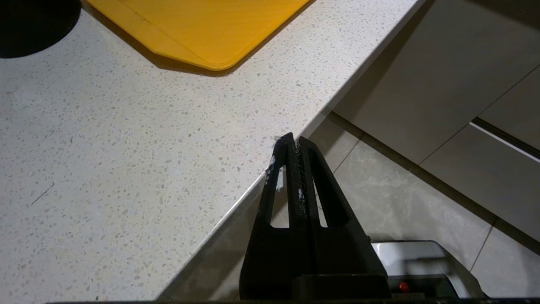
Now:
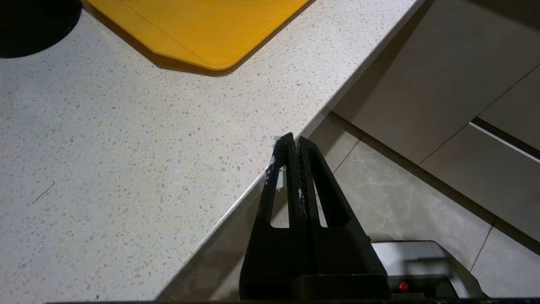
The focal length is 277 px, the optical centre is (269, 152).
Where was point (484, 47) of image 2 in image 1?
[485, 47]
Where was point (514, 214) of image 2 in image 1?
[514, 214]
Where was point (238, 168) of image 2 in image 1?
[238, 169]
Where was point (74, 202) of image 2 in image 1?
[74, 202]
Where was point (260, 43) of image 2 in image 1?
[260, 43]
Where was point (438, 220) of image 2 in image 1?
[439, 220]
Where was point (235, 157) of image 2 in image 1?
[235, 157]
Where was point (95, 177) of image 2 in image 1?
[94, 178]
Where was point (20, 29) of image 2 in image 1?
[19, 29]
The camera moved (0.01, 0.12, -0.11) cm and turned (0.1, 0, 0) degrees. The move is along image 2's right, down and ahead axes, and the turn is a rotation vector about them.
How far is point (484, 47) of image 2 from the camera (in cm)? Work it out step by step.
Same point in image 1: (485, 47)
Lens distortion: small
With the camera's turn undone = (485, 47) rotated by (-0.1, 0, 0) degrees = (485, 48)
Shift in x = 485 - 484 = 1 px, too small to triangulate
Estimated depth: about 59.7 cm
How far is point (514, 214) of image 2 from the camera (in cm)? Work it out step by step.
Same point in image 1: (514, 214)
Lens distortion: small
With the camera's turn undone = (514, 214) rotated by (-0.1, 0, 0) degrees = (514, 215)
Shift in y = 215 - 214 = 1 px, too small to triangulate
Estimated depth: about 90.8 cm
